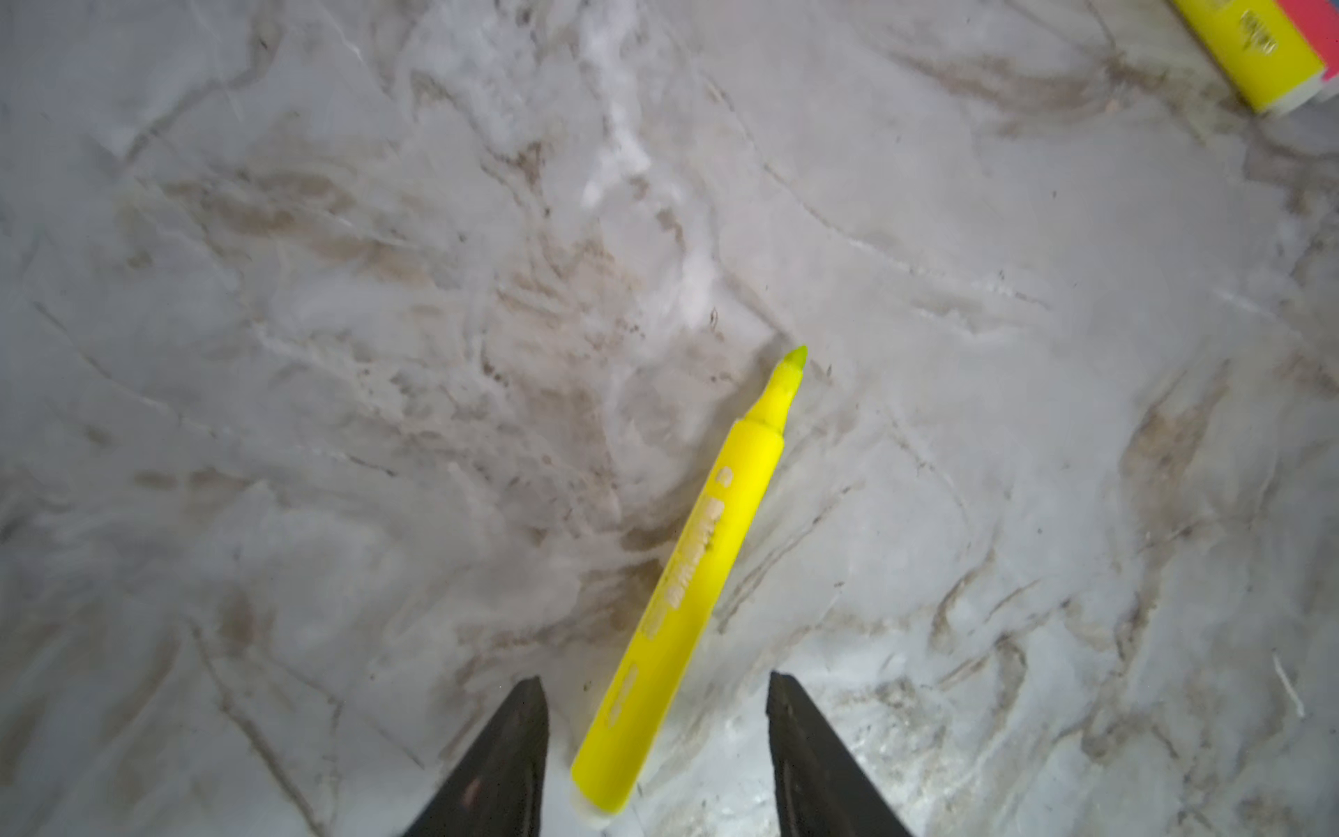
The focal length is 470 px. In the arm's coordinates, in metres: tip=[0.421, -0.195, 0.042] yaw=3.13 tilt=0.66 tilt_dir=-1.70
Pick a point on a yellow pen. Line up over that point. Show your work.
Yellow pen: at (696, 566)
Where the gripper would land: (651, 686)
Error right in the image ≈ 0.011 m
Error up in the image ≈ 0.025 m
Image right, in the arm's axes = (cos(yaw), sin(yaw)) = (cos(3.13), sin(3.13)) = (-1.000, 0.012)
Image up, in the arm's axes = (-sin(yaw), cos(yaw)) = (-0.012, -1.000)
Move = error right × image right + error up × image up = 0.011 × (-1.000, 0.012) + 0.025 × (-0.012, -1.000) = (-0.011, -0.025) m
Target = tip + move = (0.421, -0.195) + (-0.011, -0.025) = (0.410, -0.220) m
Length of the move = √((-0.011)² + (-0.025)²) = 0.027 m
Lined up already (within 0.02 m)? 0.027 ≥ 0.02, so no
